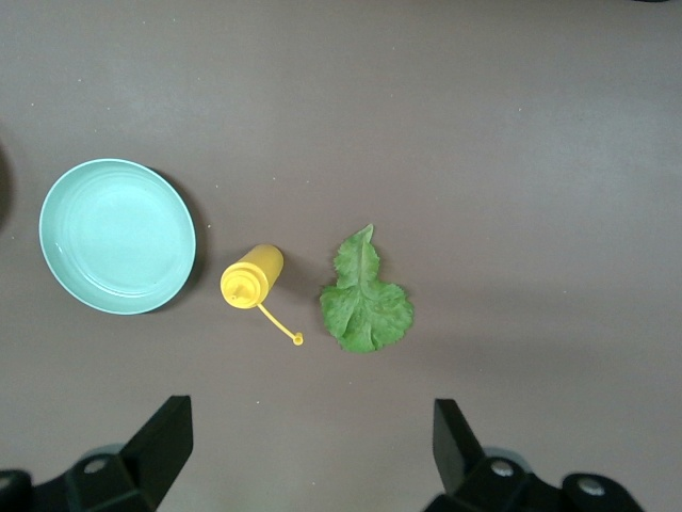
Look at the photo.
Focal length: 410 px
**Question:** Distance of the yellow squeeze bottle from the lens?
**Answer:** 39.6 cm

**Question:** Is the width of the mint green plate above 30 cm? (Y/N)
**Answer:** N

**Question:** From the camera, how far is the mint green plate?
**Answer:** 53.5 cm

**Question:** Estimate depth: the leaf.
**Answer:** 54.4 cm

